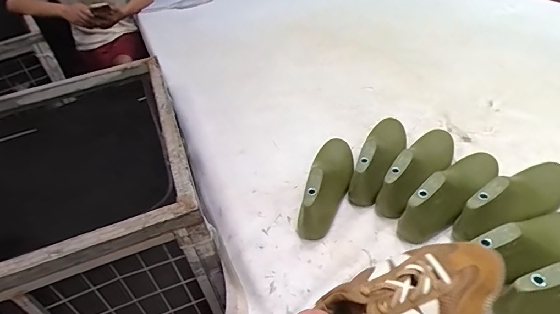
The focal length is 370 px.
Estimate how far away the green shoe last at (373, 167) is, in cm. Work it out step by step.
Edges: (398, 120), (351, 203)
Real span ≈ 18.9 cm
Span in the image = sqrt((398 - 351)^2 + (203 - 120)^2) = 95 px
Distance = focal length * real span / span in the image = 370 * 18.9 / 95 = 73.6 cm
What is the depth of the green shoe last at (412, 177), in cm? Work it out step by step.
Edges: (449, 133), (375, 210)
Real span ≈ 19.9 cm
Span in the image = sqrt((449 - 375)^2 + (210 - 133)^2) = 107 px
Distance = focal length * real span / span in the image = 370 * 19.9 / 107 = 68.8 cm
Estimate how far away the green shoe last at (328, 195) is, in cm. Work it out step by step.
Edges: (342, 139), (308, 240)
Real span ≈ 19.9 cm
Span in the image = sqrt((342 - 308)^2 + (240 - 139)^2) = 107 px
Distance = focal length * real span / span in the image = 370 * 19.9 / 107 = 68.8 cm
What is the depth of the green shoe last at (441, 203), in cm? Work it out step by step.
Edges: (484, 152), (401, 240)
Real span ≈ 20.7 cm
Span in the image = sqrt((484 - 401)^2 + (240 - 152)^2) = 121 px
Distance = focal length * real span / span in the image = 370 * 20.7 / 121 = 63.3 cm
